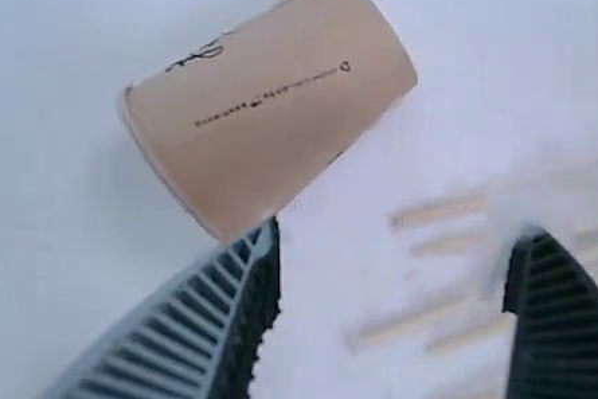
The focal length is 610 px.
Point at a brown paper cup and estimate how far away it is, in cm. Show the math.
Pixel: (270, 98)
Edges: (159, 175), (397, 35)
Apparent size = sqrt((397 - 159)**2 + (175 - 35)**2) = 276 px
Real size ~ 8.6 cm
Depth = focal length * real size / apparent size = 610 * 8.6 / 276 = 19.0 cm
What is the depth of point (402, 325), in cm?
23.4
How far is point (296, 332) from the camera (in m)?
0.24
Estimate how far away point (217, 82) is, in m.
0.19
